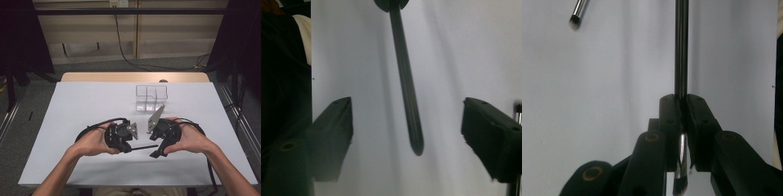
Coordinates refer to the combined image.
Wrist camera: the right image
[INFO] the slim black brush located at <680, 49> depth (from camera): 0.086 m
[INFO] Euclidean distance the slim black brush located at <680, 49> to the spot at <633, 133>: 0.107 m
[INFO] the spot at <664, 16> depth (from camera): 0.178 m
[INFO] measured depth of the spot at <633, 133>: 0.170 m
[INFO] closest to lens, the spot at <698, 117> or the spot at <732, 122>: The spot at <698, 117>
